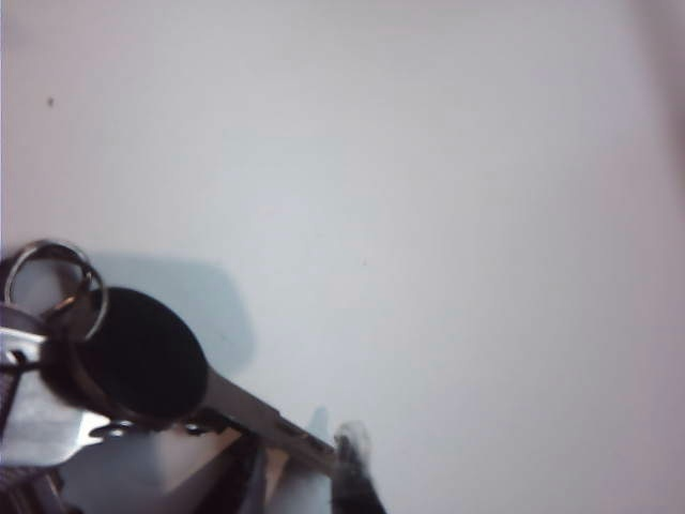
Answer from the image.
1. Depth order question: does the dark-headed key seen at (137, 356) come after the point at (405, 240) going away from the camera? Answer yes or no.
No.
